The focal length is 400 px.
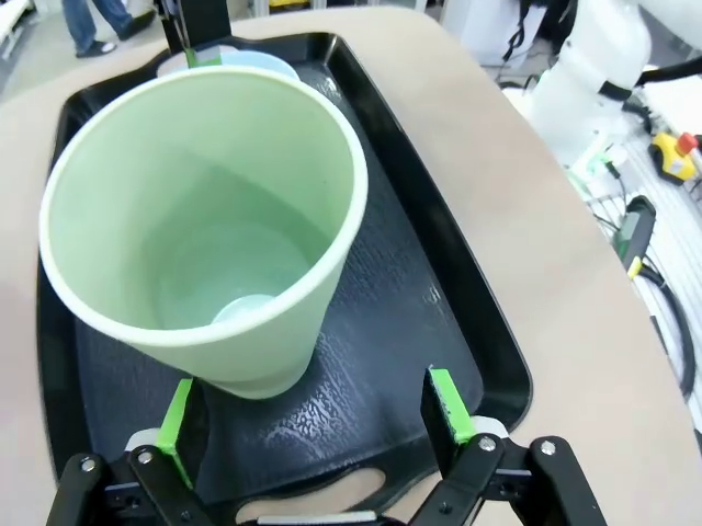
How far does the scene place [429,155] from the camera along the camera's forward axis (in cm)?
32.7

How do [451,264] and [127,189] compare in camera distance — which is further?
[451,264]

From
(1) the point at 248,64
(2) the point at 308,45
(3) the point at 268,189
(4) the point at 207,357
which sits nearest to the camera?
(4) the point at 207,357

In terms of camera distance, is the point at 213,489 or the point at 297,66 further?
the point at 297,66

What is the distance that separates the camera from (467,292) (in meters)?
0.253

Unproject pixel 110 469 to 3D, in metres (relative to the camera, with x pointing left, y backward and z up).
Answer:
(0.064, -0.086, -0.054)

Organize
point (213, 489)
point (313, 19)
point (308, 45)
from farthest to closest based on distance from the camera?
point (313, 19) > point (308, 45) > point (213, 489)

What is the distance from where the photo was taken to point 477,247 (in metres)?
0.289

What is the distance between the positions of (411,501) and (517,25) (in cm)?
211.8

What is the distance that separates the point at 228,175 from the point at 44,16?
3717mm

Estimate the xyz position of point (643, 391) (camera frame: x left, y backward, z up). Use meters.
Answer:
(-0.241, -0.244, -0.096)

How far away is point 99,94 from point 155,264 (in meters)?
0.286

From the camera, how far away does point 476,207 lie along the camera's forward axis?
30.5 cm

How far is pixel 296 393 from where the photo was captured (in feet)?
0.747

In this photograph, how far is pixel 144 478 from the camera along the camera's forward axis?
8.3 cm

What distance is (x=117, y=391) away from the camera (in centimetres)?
21.5

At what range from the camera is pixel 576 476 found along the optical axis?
0.079 metres

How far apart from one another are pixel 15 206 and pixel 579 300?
49.0cm

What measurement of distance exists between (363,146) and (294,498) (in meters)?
0.266

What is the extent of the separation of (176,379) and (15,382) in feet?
0.432

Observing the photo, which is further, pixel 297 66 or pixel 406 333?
pixel 297 66

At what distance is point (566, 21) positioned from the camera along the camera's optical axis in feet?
6.233

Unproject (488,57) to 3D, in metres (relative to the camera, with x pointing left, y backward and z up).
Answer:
(-0.770, -1.799, 1.135)
